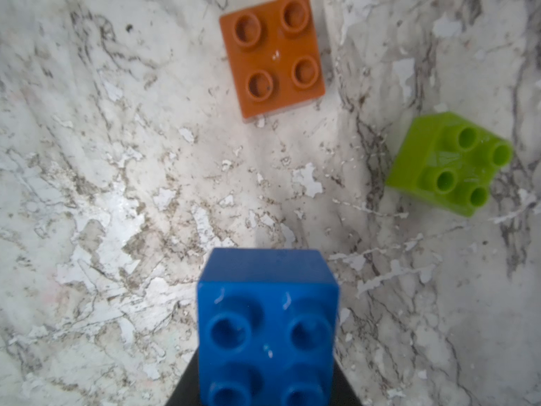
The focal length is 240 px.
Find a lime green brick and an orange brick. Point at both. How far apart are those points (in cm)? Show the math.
Lime green brick: at (449, 163), depth ≈ 9.5 cm
Orange brick: at (272, 58), depth ≈ 8.3 cm
Gap in the image plane ≈ 7.9 cm
Depth gap = 9.5 - 8.3 = 1.2 cm
Straight-line distance = √(gap in the image plane² + depth gap²) = √(7.9² + 1.2²) = 8.0 cm
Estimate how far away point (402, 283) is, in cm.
12.8
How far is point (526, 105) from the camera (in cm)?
11.2
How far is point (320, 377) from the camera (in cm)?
5.9
